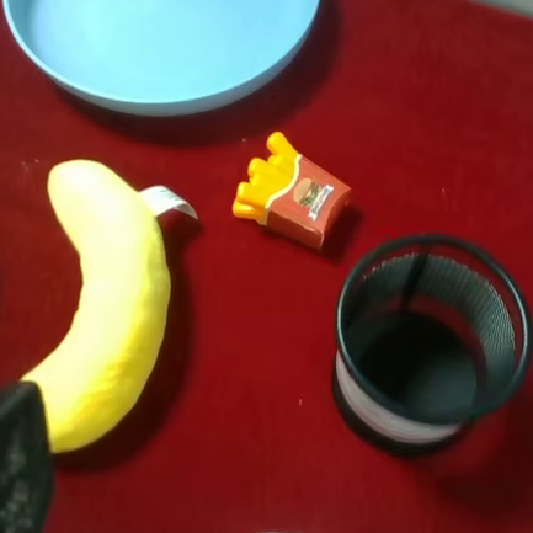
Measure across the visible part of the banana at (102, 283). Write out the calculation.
Actual span ≈ 15.3 cm
Endpoints: (83, 445), (116, 174)
Span in pixels = sqrt((116 - 83)^2 + (445 - 174)^2) = 273 px
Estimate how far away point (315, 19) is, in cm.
53.8
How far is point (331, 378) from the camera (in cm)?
41.7
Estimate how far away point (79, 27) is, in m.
0.521
